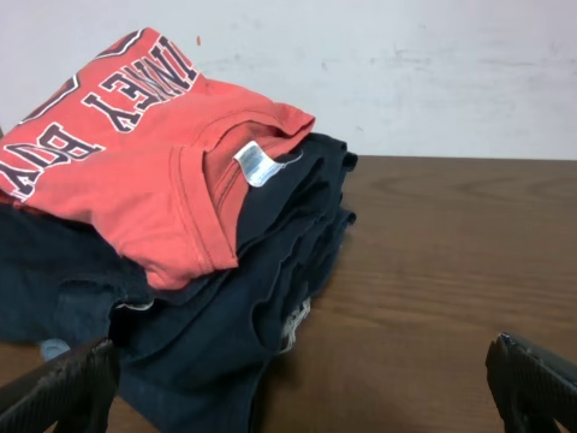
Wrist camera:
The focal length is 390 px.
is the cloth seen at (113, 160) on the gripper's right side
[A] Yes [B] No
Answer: [B] No
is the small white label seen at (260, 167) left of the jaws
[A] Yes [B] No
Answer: [A] Yes
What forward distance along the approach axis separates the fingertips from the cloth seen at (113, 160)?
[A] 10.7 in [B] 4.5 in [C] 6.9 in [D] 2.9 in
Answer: [C] 6.9 in
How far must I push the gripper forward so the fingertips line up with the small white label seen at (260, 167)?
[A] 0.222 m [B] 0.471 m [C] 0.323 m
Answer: [A] 0.222 m
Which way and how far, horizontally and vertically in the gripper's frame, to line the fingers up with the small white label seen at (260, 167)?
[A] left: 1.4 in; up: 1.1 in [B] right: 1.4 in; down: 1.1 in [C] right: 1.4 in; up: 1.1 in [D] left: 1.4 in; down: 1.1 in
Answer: [D] left: 1.4 in; down: 1.1 in
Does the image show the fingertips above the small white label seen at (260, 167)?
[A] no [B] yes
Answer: [A] no
